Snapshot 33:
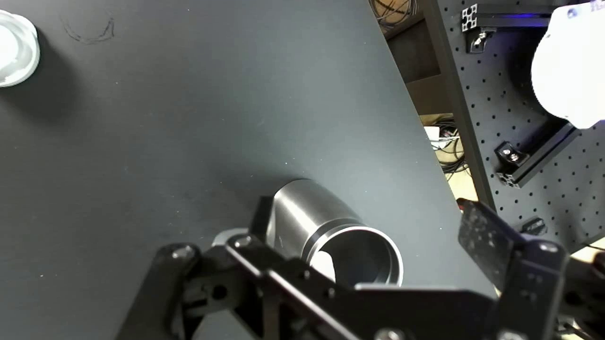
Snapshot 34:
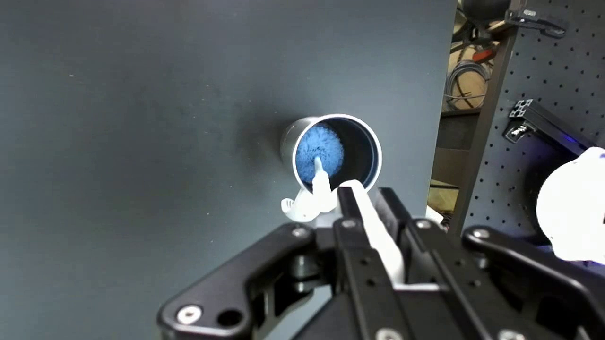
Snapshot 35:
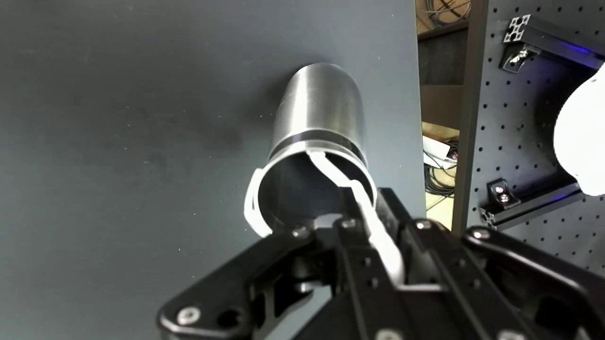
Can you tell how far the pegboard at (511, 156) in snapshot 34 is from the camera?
0.576 meters
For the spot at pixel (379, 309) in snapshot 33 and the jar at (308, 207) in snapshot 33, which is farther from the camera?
the jar at (308, 207) in snapshot 33
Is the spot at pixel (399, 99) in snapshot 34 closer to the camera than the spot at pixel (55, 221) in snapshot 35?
no
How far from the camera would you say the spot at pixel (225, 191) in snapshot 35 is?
0.463 meters
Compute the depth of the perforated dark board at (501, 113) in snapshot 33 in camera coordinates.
0.551 meters
